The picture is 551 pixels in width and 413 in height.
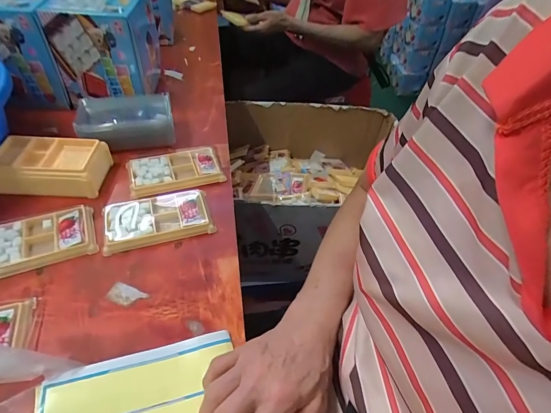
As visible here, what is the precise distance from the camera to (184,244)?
44.6cm

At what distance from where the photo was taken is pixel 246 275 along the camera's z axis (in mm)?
867

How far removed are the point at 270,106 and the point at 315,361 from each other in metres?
0.745

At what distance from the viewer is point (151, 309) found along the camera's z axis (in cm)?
37.8

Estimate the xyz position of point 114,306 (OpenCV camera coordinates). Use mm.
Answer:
(-177, 110, 377)

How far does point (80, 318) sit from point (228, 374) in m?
0.182

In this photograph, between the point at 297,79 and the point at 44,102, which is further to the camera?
the point at 297,79

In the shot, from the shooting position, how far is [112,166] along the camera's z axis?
0.535m

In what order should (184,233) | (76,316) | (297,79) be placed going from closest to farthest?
1. (76,316)
2. (184,233)
3. (297,79)

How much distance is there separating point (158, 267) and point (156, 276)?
0.55 inches

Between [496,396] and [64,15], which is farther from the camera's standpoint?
[64,15]

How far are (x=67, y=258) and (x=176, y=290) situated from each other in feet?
0.462

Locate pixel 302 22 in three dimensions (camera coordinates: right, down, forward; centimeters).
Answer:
(8.1, -56.2, 104.5)

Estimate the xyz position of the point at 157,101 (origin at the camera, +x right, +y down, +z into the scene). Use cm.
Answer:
(-19.9, -17.8, 57.8)

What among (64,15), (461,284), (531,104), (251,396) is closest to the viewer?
(531,104)

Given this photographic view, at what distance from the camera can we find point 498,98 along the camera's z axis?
0.181 m

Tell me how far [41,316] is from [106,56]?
413mm

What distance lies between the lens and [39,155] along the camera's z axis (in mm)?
473

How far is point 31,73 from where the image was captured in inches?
22.41

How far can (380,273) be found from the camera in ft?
0.822

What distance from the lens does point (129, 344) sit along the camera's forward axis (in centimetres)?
35.2

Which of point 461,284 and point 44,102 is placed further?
point 44,102
